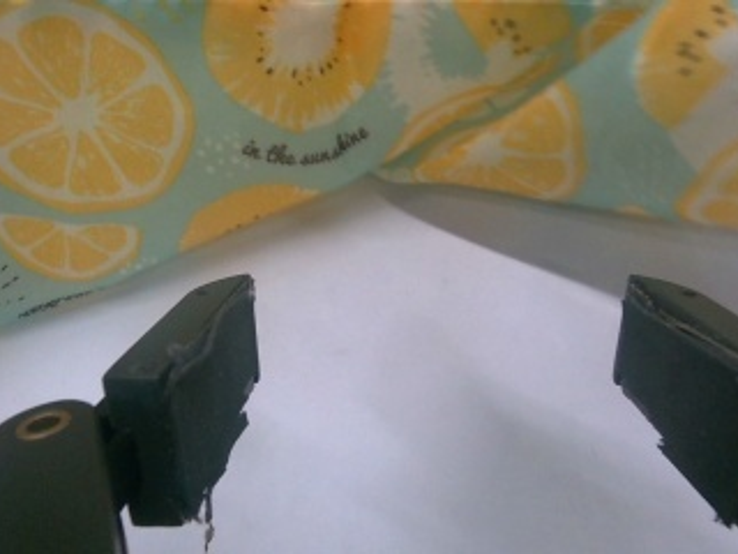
(1) Between the surface at (x=208, y=462) and the surface at (x=529, y=502), what's the distance (cm)?
Solution: About 9.6 cm apart.
(2) Please estimate how far the surface at (x=270, y=485) lies from the surface at (x=298, y=492). In cm, please.
Solution: Somewhere around 0.8 cm.
(3) The surface at (x=208, y=462) or the surface at (x=432, y=201), farther from camera?
Solution: Probably the surface at (x=432, y=201).
(4) I'm trying to tell which is farther from the camera, the surface at (x=194, y=264) or the surface at (x=342, y=499).
Solution: The surface at (x=194, y=264) sits farther back.
(5) From where this photo was taken, how far away is the surface at (x=270, y=485) (cm)?
Solution: Close to 14.2 cm.
(6) how far apart the surface at (x=194, y=264) and the surface at (x=432, y=201)
In cm, please.
Solution: 8.7 cm
(7) Camera-to-surface at (x=529, y=502) range (cm)?
Solution: Its depth is about 13.5 cm.
